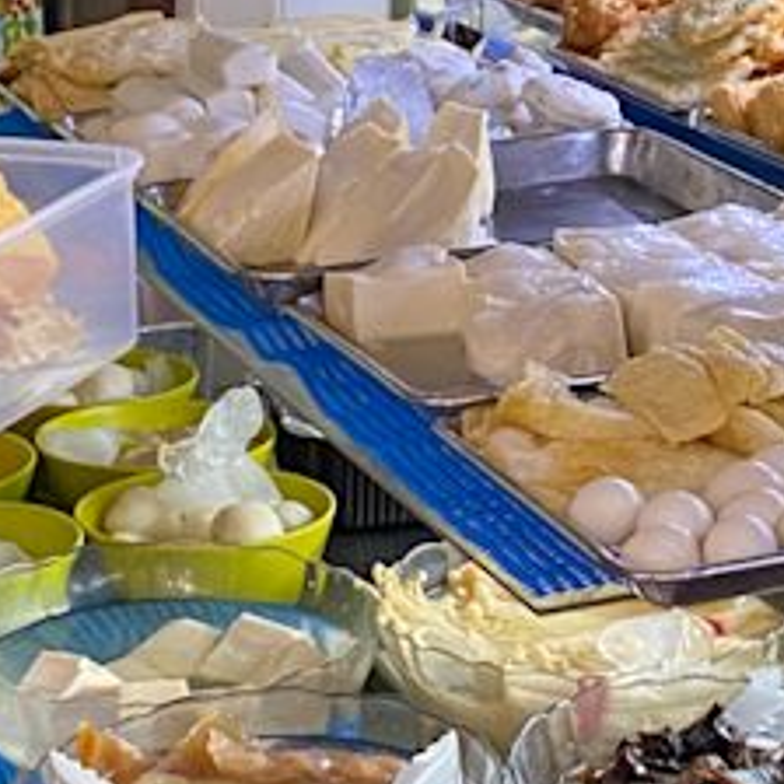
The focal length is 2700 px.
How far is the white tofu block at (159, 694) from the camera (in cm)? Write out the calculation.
Edges: (119, 704), (188, 681)
True size ≈ 6.2 cm
Size in the image = √((188 − 119)² + (704 − 681)²) = 73 px
Distance = focal length × true size / size in the image = 2700 × 6.2 / 73 = 229.3 cm
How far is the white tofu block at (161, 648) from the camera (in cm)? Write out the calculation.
Edges: (128, 680), (206, 622)
True size ≈ 8.5 cm
Size in the image = √((206 − 128)² + (680 − 622)²) = 97 px
Distance = focal length × true size / size in the image = 2700 × 8.5 / 97 = 236.6 cm
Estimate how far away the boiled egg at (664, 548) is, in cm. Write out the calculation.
Edges: (617, 552), (700, 549)
True size ≈ 4.6 cm
Size in the image = √((700 − 617)² + (552 − 549)²) = 83 px
Distance = focal length × true size / size in the image = 2700 × 4.6 / 83 = 149.6 cm
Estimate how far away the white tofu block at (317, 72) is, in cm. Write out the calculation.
Edges: (286, 48), (345, 96)
True size ≈ 8.2 cm
Size in the image = √((345 − 286)² + (96 − 48)²) = 76 px
Distance = focal length × true size / size in the image = 2700 × 8.2 / 76 = 291.3 cm
